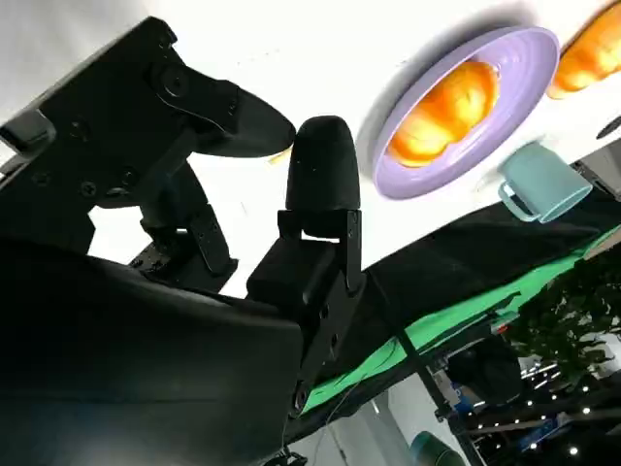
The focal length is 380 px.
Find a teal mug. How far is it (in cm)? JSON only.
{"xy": [543, 185], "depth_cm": 50.5}
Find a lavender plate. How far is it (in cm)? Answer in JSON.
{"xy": [529, 60], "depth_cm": 34.4}
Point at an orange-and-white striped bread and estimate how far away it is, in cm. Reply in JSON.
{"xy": [445, 111], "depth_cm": 30.3}
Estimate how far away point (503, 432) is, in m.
4.802
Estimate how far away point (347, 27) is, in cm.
23.6
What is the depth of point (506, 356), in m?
2.702
